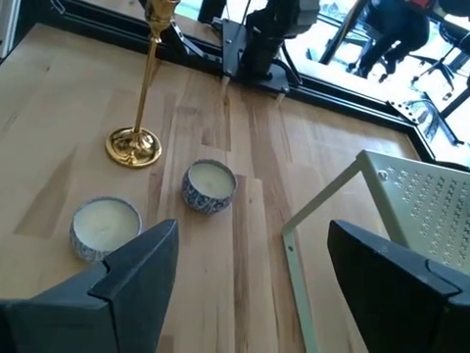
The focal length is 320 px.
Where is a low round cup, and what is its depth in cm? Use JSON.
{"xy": [207, 204], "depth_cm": 34.8}
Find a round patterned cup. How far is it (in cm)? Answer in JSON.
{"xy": [209, 180], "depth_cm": 36.1}
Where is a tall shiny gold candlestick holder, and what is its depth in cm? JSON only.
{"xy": [132, 143], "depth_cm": 37.8}
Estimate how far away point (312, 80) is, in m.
0.633
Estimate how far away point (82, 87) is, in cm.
42.8
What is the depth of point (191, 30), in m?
0.619
